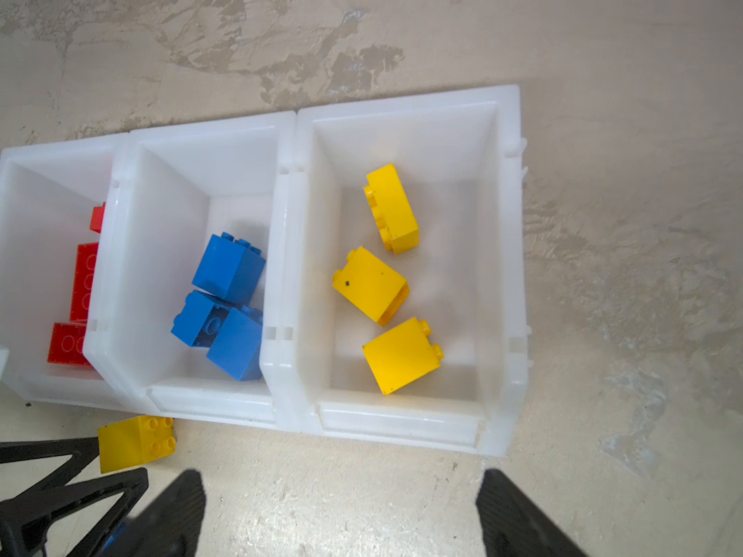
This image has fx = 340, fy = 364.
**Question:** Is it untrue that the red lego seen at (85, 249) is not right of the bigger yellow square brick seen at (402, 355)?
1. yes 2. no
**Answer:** 2

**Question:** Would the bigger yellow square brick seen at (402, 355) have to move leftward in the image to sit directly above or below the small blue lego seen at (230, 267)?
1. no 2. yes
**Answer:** 2

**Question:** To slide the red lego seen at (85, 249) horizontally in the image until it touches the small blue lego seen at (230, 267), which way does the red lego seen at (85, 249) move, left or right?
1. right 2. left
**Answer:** 1

